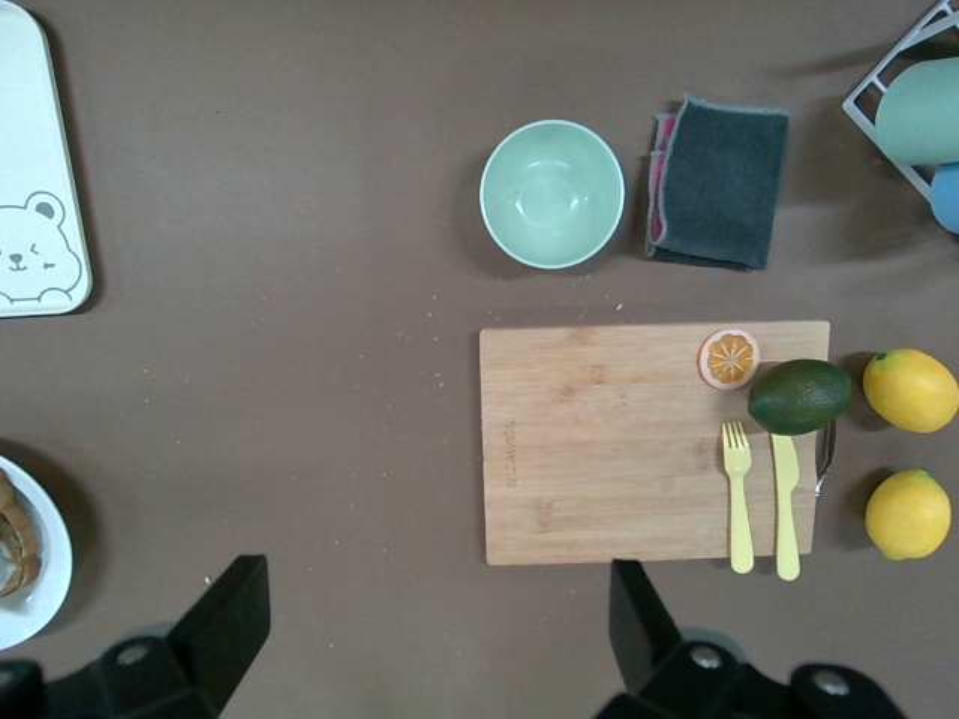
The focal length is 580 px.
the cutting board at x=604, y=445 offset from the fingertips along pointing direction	387 millimetres.
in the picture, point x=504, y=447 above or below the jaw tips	Above.
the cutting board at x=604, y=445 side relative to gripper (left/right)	Right.
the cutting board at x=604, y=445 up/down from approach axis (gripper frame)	66 millimetres down.
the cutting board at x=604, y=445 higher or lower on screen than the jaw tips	Higher.
